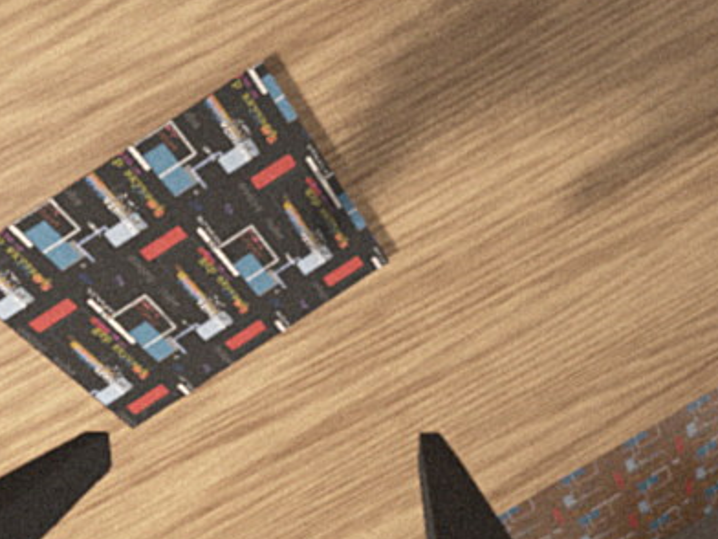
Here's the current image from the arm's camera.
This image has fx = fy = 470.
- depth from camera for pixel <189, 506>
A rough figure will do.
- 14in
- depth from camera for pixel <394, 506>
A rough figure will do.
- 16in
- depth from camera for the book near <178, 252>
A rough figure will do.
- 11in
- depth from camera for pixel <508, 391>
A rough figure will do.
- 15in
- depth from camera for pixel <87, 239>
A rough figure will do.
- 11in
- depth from camera for pixel <350, 103>
A rough figure will do.
- 11in
